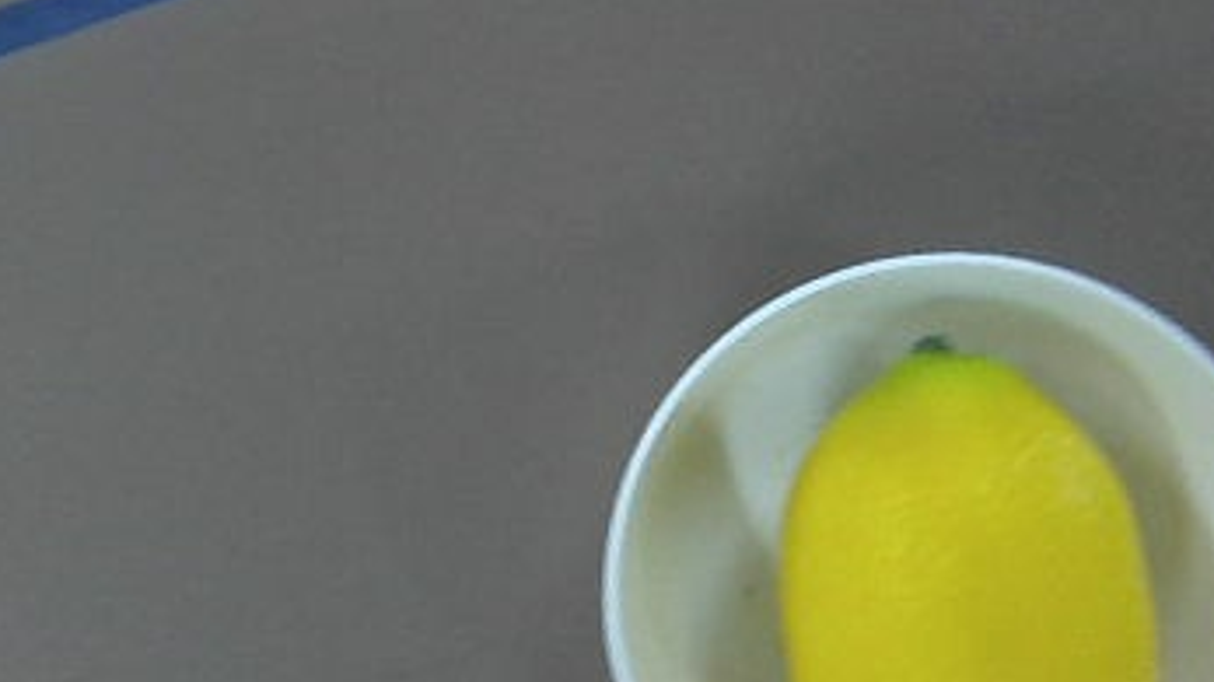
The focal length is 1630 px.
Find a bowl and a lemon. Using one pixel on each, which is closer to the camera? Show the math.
Bowl: at (694, 634), depth ≈ 31.0 cm
Lemon: at (967, 578), depth ≈ 26.8 cm
Depths: 26.8 < 31.0
Answer: lemon
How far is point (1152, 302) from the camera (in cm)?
31.8
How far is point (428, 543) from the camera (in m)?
0.332
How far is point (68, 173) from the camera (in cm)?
33.9
